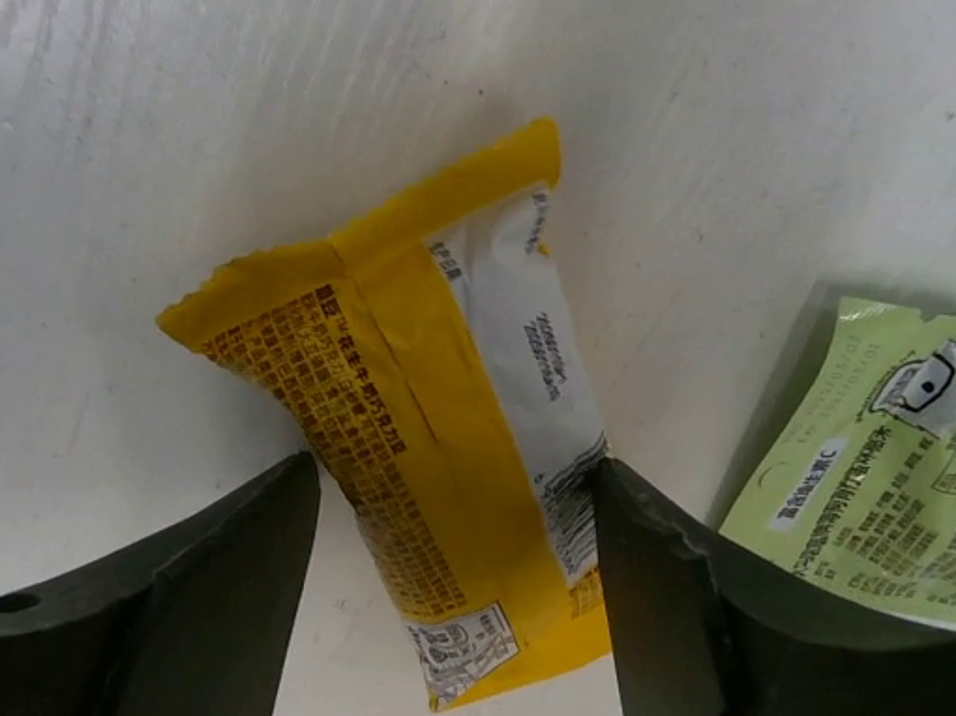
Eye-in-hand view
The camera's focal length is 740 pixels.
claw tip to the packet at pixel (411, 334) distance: 5 cm
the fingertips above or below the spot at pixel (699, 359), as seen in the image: below
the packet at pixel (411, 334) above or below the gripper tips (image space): above
